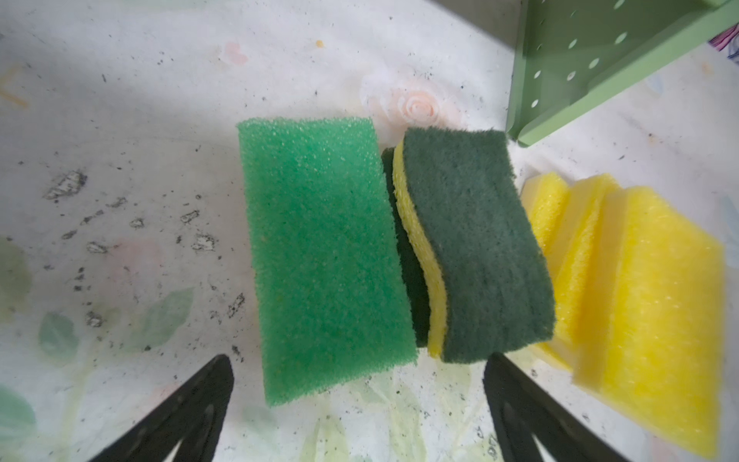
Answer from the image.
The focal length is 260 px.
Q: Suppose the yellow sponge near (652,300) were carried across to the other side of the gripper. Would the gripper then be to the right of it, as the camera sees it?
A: Yes.
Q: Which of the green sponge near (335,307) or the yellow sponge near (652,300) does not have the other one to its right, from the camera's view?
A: The yellow sponge.
